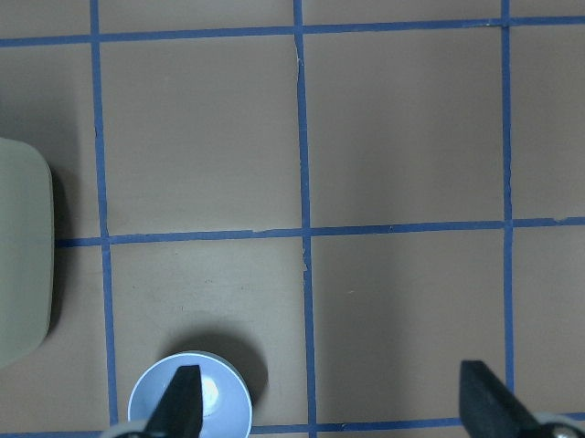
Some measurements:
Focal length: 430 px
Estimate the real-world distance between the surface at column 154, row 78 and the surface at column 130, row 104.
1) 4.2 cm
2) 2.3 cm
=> 1
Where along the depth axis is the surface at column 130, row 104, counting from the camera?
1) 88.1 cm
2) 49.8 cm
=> 2
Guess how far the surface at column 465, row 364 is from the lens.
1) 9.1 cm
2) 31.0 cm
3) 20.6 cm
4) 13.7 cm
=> 4
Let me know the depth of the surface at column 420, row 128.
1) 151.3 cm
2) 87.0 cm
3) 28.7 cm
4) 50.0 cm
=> 4
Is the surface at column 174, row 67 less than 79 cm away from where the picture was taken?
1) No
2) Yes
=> 2
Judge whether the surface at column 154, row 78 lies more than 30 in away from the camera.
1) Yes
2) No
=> 2
